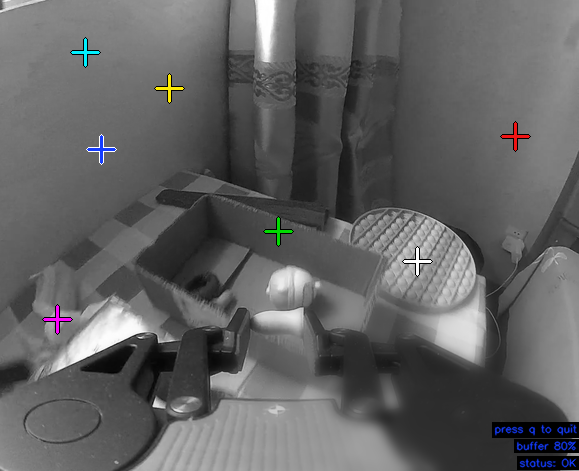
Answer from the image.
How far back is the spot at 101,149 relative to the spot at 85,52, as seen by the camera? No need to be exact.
10 centimeters
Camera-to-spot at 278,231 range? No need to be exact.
34 centimeters
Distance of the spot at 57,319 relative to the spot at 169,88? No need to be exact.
39 centimeters
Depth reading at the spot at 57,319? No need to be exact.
23 centimeters
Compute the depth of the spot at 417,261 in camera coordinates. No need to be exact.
38 centimeters
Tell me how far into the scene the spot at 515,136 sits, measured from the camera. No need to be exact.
73 centimeters
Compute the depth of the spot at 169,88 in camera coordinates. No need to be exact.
44 centimeters
